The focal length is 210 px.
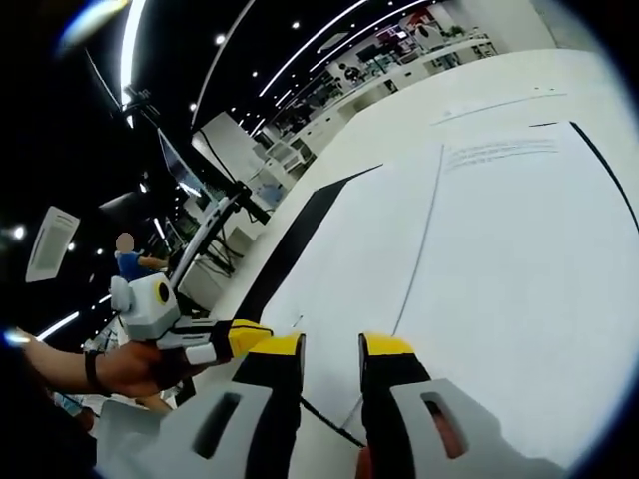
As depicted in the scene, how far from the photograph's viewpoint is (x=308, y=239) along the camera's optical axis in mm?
314

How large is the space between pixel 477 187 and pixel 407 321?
4.94 inches

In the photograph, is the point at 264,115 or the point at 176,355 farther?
the point at 264,115

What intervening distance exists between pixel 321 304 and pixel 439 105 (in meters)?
0.45

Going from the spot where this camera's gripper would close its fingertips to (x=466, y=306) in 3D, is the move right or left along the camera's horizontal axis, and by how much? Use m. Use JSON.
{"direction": "right", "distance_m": 0.075}

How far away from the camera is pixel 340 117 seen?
7.136ft

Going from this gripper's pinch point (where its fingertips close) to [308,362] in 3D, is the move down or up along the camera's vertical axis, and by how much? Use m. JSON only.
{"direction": "down", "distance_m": 0.035}

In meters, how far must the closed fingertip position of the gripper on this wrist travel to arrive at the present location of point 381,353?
0.05

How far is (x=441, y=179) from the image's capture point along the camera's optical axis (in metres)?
0.18

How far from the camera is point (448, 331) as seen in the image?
0.315ft

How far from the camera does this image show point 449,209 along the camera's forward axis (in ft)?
0.50

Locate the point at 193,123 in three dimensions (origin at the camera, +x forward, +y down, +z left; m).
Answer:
(3.173, -2.495, 2.772)

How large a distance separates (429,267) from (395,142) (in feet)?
0.97

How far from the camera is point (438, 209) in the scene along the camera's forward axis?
0.16 meters

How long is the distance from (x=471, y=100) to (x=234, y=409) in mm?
486

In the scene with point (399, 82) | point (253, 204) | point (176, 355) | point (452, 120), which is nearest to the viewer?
point (176, 355)

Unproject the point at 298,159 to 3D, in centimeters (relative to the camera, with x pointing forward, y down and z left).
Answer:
(302.0, -129.5, 45.1)

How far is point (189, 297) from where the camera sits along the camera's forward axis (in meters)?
1.48

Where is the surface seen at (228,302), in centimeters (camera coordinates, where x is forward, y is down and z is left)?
(38.5, 12.0, 20.3)

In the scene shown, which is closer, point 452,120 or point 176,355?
point 176,355

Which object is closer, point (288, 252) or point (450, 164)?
point (450, 164)

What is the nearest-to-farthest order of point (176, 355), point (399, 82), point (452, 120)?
point (176, 355), point (452, 120), point (399, 82)

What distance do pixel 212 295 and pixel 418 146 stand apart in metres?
1.73

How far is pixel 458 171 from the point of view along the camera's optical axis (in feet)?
0.56

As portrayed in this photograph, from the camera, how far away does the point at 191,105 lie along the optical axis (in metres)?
2.66

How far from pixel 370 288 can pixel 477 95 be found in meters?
0.43

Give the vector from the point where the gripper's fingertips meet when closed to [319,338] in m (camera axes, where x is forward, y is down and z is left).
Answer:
(0.038, 0.017, 0.011)
